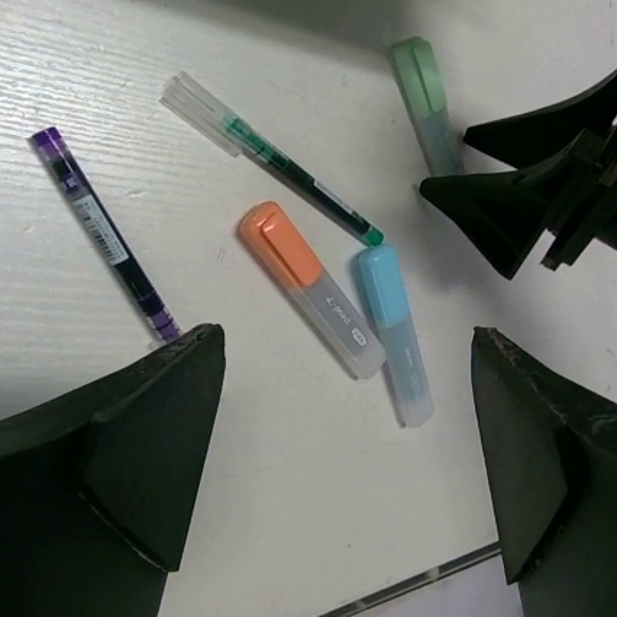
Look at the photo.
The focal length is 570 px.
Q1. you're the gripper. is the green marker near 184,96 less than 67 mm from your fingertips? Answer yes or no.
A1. No

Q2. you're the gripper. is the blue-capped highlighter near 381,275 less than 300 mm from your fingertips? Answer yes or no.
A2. Yes

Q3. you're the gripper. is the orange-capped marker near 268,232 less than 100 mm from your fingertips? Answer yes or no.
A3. No

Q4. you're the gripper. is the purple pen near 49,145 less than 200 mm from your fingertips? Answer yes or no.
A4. Yes

